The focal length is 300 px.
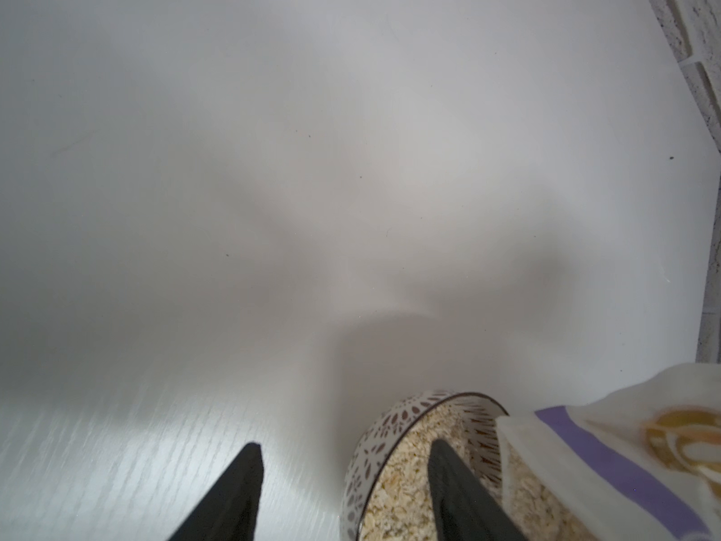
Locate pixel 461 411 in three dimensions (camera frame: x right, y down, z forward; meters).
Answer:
(0.055, 0.073, 0.168)

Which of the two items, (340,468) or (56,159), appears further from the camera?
(340,468)

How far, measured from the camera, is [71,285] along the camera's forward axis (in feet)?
0.381

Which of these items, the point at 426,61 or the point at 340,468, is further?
the point at 426,61

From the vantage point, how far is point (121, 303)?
4.89 inches

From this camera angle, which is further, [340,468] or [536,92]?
[536,92]

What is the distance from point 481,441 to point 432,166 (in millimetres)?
164

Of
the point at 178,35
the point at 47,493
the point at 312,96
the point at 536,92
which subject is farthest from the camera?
the point at 536,92

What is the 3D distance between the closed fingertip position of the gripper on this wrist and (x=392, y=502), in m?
0.091

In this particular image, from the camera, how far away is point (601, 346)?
330 mm

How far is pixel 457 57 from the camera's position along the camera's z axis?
22.4 centimetres

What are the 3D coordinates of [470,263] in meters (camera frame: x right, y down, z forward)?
(0.080, -0.004, 0.227)

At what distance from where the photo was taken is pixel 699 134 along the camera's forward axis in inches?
19.34

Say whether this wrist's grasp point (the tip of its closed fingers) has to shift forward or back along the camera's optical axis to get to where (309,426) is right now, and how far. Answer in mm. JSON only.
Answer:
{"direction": "forward", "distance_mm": 72}

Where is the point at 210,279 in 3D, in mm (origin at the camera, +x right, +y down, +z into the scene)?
(-71, 4, 141)

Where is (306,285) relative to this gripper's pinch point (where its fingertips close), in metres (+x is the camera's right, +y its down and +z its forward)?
(-0.026, -0.044, 0.070)

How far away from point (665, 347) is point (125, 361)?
59.3 centimetres

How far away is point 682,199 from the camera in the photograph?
453mm

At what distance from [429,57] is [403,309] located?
16.0cm

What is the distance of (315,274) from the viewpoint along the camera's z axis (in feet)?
0.547

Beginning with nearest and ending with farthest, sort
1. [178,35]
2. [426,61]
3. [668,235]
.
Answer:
1. [178,35]
2. [426,61]
3. [668,235]

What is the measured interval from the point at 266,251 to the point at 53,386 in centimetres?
9.7

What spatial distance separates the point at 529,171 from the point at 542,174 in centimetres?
2.1

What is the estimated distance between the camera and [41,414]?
0.111 metres

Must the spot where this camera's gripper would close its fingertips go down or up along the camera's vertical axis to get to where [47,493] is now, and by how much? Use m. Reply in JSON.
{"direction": "down", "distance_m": 0.029}

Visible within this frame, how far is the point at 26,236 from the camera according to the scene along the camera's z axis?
110 millimetres

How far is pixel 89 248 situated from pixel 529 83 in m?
0.327
